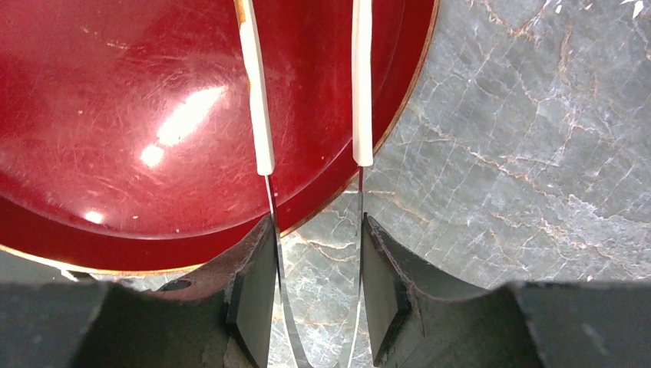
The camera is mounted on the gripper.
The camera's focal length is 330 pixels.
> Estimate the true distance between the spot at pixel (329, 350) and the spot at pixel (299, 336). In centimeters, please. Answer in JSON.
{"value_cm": 2}
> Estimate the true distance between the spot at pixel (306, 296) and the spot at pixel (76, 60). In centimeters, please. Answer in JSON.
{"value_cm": 18}
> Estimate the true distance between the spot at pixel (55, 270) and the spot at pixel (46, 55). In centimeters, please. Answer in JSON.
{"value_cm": 12}
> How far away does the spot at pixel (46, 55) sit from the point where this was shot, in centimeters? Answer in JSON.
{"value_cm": 17}
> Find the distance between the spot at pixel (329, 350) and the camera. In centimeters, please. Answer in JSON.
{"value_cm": 22}
